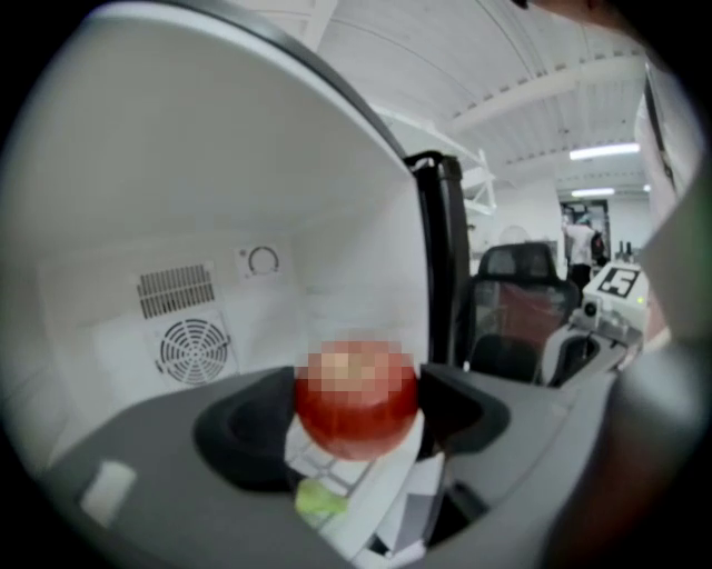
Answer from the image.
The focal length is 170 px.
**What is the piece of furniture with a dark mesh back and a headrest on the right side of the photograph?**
It is an office chair.

**Compute the depth of the surface at 239,343 in camera coordinates.**
7.7 in

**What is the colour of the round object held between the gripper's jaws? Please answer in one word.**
Red

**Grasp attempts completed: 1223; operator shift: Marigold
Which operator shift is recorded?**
The recorded operator shift is Marigold.

**How far from the camera would you say the surface at 402,260 is?**
6.8 in

**Which is closer to the camera if you compare the apple near 357,395 and the surface at 221,209?**
the apple near 357,395

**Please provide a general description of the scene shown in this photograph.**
A gripper holds a round, glossy object between its two dark jaws, in front of a pale enclosure fitted with vents. To the right, an indoor workspace with ceiling lights is visible, and a person stands in the background.

**Is the surface at 423,337 in front of the surface at 264,145, as seen from the camera?**
no

